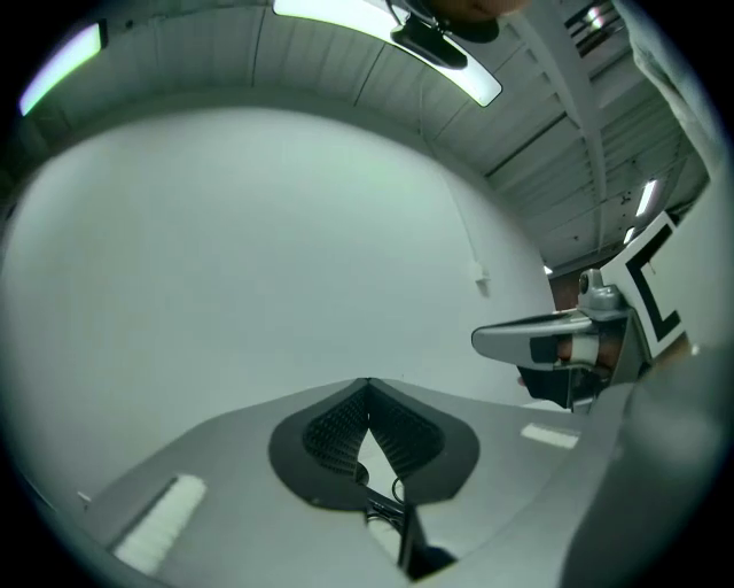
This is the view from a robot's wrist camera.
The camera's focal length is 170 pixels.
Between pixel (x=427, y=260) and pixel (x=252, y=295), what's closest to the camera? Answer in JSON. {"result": "pixel (x=252, y=295)"}
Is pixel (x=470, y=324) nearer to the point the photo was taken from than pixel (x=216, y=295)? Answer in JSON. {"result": false}
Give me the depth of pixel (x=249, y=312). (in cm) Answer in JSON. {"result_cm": 35.4}
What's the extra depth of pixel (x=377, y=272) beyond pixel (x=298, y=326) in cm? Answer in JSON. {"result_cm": 12.8}
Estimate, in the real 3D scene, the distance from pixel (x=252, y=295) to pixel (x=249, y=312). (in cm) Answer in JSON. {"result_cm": 4.2}
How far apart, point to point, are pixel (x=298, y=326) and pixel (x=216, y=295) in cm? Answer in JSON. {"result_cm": 21.4}
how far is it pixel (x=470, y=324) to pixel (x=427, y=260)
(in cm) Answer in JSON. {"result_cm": 31.7}
